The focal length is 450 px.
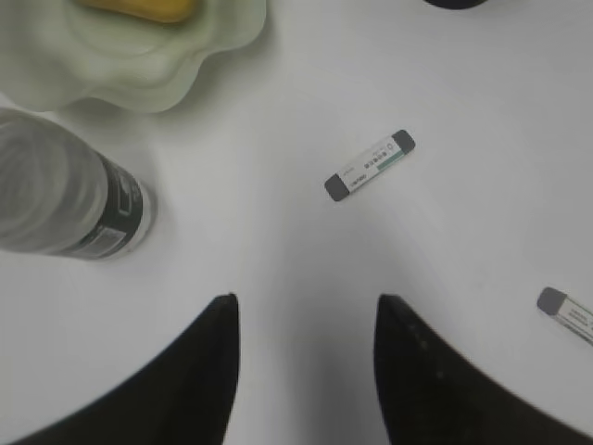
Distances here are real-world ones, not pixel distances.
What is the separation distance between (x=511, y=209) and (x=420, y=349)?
245 mm

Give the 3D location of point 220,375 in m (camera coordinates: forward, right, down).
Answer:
(0.099, -0.016, 0.037)

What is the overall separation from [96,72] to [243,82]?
9.6 cm

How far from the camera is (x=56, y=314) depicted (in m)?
0.287

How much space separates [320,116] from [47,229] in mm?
182

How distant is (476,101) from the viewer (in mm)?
314

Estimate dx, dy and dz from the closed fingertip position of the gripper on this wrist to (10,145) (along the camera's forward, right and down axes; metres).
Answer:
(0.055, -0.111, -0.055)

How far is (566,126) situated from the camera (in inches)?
12.30

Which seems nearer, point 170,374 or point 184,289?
point 170,374

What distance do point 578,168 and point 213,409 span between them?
0.304m

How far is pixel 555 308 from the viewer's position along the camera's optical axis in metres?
0.285

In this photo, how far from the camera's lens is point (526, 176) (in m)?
0.306

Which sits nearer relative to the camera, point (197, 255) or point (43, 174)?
point (43, 174)

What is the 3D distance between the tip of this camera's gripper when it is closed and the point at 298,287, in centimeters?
17.3

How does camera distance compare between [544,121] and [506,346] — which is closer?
[506,346]

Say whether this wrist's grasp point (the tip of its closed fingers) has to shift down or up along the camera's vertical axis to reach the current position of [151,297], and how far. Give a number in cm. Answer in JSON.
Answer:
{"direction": "down", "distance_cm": 2.6}

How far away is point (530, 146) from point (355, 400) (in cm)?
20.3

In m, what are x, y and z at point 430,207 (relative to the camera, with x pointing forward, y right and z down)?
(0.302, 0.088, 0.001)

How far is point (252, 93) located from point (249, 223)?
90 millimetres

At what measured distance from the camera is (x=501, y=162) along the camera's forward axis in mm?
308

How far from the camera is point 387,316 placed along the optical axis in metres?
0.104

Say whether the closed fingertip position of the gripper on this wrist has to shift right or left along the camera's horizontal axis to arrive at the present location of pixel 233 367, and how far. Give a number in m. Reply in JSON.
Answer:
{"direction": "left", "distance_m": 0.018}

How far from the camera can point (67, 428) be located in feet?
0.211

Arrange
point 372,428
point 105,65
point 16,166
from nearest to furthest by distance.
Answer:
point 16,166 → point 372,428 → point 105,65

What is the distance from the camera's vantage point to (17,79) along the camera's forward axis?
27.6cm

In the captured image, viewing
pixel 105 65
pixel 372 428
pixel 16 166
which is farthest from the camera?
pixel 105 65

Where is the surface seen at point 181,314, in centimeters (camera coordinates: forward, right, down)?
(28.9, -7.3, 6.9)
